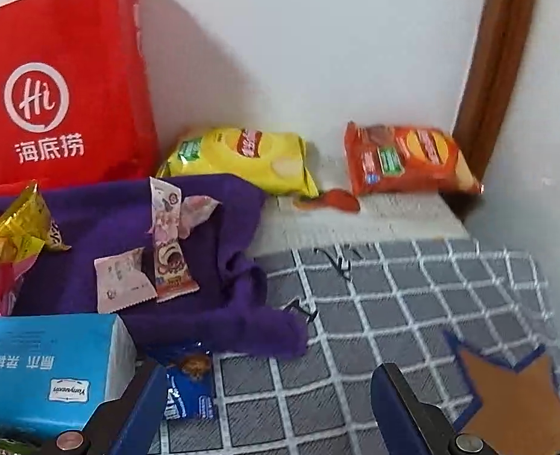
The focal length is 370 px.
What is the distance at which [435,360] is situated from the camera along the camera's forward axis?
10.66 inches

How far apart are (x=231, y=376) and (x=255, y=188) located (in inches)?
8.54

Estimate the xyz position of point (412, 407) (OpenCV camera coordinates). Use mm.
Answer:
(34, 45, 83)

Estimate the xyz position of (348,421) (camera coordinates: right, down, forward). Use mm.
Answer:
(48, 132, 228)

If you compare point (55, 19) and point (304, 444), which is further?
point (55, 19)

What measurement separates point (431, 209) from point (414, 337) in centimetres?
22.6

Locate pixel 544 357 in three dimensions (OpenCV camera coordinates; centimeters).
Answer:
(25.3, 11.4, 27.2)

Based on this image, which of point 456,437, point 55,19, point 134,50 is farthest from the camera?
point 134,50

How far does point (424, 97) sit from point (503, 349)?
383 millimetres

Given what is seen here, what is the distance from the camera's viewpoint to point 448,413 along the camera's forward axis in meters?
0.23

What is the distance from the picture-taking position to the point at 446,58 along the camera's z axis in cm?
47.0

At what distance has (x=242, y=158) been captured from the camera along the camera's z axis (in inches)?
17.31

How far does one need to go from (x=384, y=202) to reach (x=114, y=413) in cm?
43.2

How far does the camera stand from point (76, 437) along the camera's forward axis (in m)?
0.07

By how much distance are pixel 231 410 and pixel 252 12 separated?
43.1cm

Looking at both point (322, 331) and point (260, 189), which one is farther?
point (260, 189)

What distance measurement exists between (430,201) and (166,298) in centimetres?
35.9

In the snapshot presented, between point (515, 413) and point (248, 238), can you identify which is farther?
point (248, 238)

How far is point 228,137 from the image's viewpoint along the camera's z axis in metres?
0.47

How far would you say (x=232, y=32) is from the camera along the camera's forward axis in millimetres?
422

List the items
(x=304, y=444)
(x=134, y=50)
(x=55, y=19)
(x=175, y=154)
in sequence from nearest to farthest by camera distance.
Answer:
(x=304, y=444), (x=55, y=19), (x=134, y=50), (x=175, y=154)

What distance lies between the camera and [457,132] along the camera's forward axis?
0.54m

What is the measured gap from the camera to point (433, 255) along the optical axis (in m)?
0.37
